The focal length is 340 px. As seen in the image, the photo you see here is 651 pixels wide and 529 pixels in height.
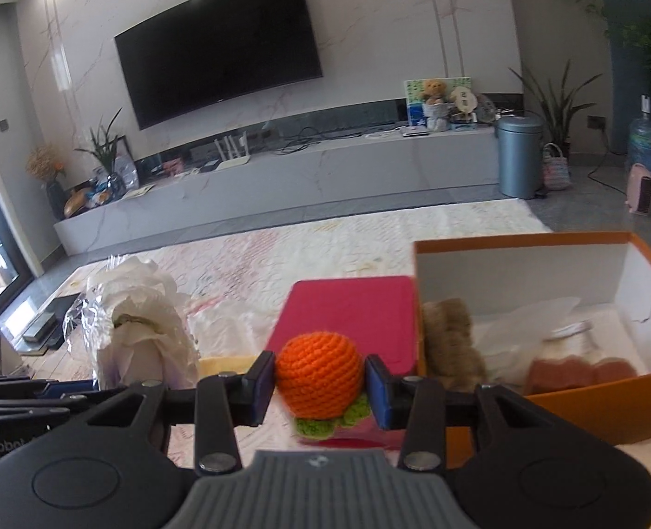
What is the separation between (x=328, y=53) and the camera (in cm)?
166.0

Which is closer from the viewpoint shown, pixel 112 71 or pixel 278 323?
pixel 278 323

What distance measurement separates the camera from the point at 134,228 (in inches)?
80.01

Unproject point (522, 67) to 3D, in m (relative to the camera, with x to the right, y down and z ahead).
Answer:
(1.143, -1.162, 1.556)

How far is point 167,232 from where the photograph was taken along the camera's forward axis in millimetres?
2030

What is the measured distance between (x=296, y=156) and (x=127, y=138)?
122.5 cm

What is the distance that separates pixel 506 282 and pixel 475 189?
1.524 meters

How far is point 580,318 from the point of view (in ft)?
1.155

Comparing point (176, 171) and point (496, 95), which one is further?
point (176, 171)

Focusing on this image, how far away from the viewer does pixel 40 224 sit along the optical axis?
6.724 feet

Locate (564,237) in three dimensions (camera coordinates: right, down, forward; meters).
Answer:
(0.268, -0.034, 0.324)

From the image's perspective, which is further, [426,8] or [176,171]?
[176,171]

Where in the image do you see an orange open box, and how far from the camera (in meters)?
(607,389), 0.165 meters

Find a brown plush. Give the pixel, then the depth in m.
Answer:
[450, 342], 0.263 m

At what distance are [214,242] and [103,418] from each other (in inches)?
28.39

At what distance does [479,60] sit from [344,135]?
0.922 m

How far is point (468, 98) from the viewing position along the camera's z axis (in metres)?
1.656

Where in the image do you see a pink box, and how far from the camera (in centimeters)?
(350, 312), 28.5 centimeters

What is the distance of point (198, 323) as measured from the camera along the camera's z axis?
0.422 metres

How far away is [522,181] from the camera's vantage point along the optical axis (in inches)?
59.25
